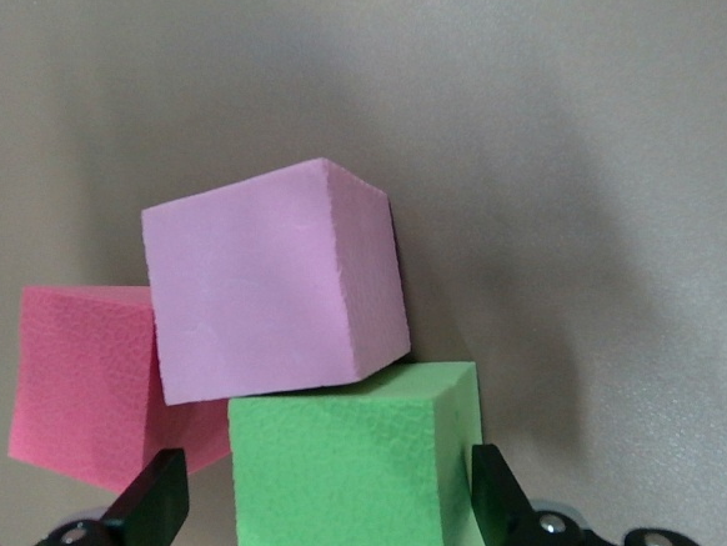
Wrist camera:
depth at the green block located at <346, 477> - 0.119 m
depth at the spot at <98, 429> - 0.151 m
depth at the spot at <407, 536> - 0.113 m
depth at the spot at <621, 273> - 0.153 m
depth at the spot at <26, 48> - 0.252 m
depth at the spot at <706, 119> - 0.146 m
